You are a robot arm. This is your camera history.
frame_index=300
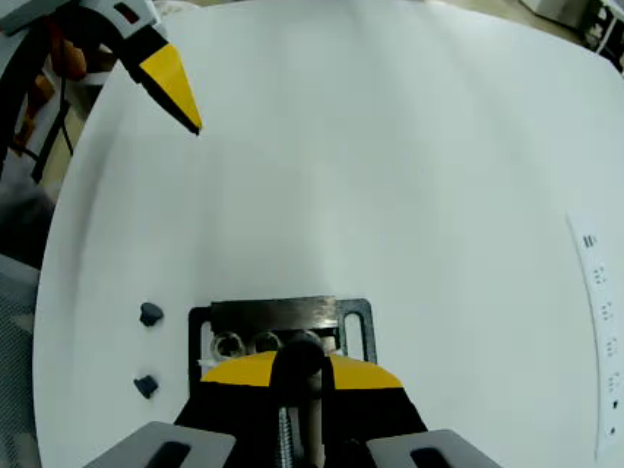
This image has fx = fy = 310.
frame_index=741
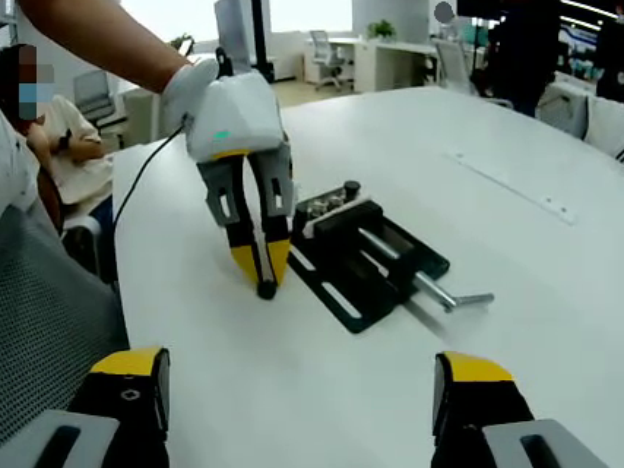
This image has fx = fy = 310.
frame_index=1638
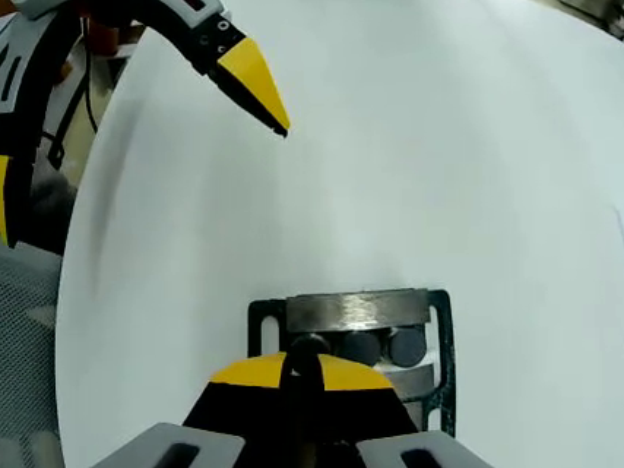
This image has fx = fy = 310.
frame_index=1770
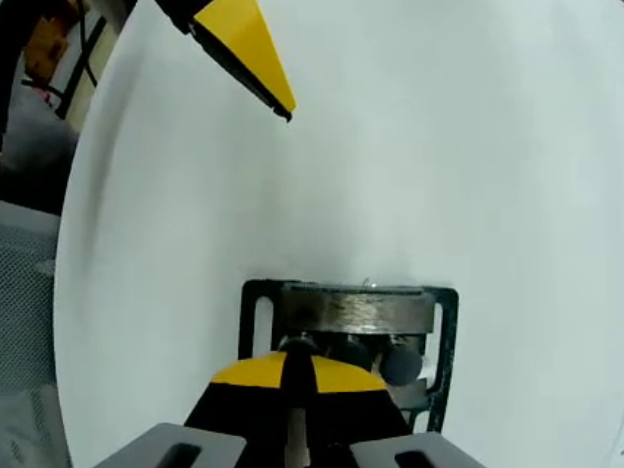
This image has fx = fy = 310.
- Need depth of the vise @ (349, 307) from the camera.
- about 14.9 centimeters
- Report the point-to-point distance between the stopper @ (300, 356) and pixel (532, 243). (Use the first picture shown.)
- about 26.4 centimeters
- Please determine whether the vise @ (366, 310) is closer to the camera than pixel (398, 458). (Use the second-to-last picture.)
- no
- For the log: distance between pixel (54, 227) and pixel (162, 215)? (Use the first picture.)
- about 14.1 centimeters
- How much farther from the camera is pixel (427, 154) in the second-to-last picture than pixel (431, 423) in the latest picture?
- 7.1 centimeters
